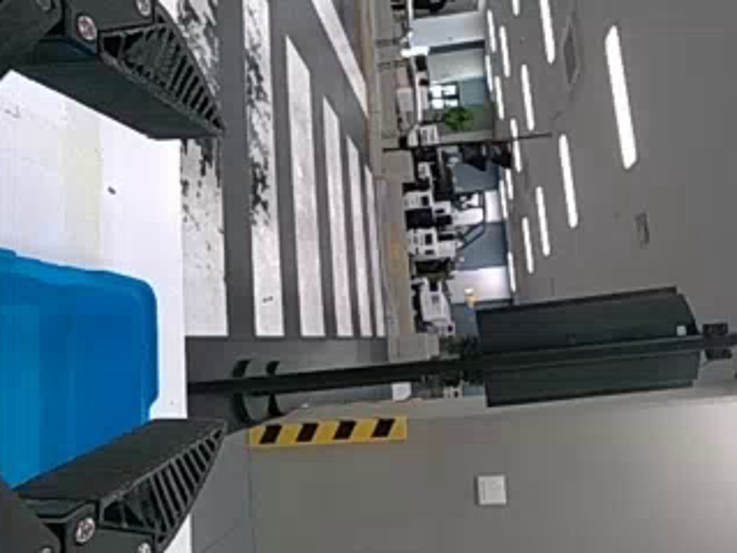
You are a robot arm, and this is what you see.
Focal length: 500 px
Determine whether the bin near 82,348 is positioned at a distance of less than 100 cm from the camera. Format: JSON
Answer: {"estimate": true}
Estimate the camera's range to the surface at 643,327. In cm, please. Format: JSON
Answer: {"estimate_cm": 159}
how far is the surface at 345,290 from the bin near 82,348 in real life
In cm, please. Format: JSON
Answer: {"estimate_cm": 436}
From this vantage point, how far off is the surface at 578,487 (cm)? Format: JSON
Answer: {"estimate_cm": 218}
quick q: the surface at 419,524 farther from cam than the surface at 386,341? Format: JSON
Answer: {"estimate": false}
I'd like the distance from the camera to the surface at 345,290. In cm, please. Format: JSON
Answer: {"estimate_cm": 487}
